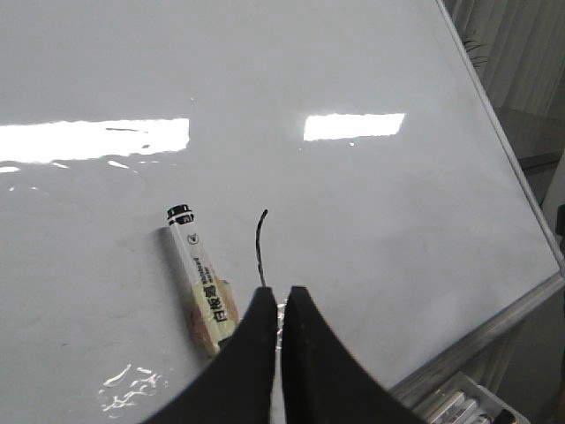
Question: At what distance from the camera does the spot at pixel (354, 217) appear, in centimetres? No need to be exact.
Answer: 38cm.

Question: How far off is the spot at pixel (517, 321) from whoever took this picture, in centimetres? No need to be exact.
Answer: 47cm.

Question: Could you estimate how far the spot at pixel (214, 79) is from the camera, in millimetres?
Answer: 333mm.

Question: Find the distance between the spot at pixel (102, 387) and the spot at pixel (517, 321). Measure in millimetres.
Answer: 421mm.

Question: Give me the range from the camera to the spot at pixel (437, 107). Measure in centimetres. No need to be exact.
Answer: 53cm.

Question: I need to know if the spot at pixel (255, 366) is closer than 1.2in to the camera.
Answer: No.

